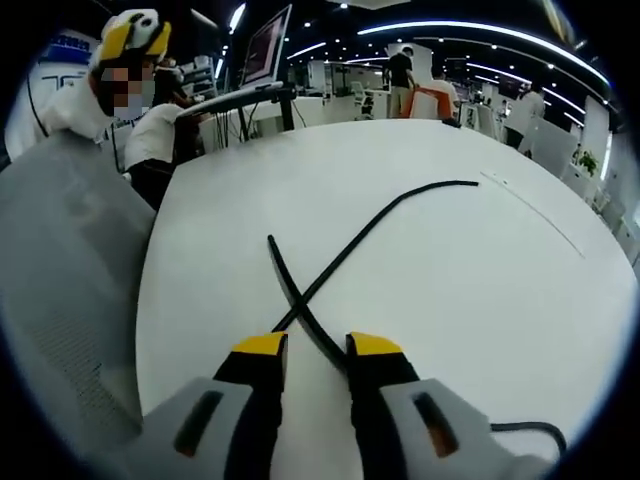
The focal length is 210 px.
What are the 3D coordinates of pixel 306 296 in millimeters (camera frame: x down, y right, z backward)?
(41, -10, -153)

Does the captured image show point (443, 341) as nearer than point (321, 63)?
Yes

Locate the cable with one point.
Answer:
(387, 210)

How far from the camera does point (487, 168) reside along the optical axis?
346 millimetres

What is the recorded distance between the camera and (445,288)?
5.87 inches

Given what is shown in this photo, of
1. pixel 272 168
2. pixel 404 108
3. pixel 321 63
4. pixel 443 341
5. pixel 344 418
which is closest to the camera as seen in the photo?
pixel 344 418

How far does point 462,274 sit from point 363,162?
0.254 m

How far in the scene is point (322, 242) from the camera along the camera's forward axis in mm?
199

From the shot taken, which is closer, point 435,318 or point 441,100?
point 435,318

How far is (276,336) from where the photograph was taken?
0.101 metres

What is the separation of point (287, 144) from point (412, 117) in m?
2.500

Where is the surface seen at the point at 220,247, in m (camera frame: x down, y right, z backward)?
(0.006, -0.104, -0.203)

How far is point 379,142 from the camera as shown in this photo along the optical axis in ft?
1.420

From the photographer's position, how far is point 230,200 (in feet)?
0.903

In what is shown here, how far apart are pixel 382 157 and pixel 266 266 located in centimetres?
29.9

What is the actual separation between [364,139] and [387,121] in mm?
303

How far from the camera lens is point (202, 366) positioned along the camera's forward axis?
0.112 metres

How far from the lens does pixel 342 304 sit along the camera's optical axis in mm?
149
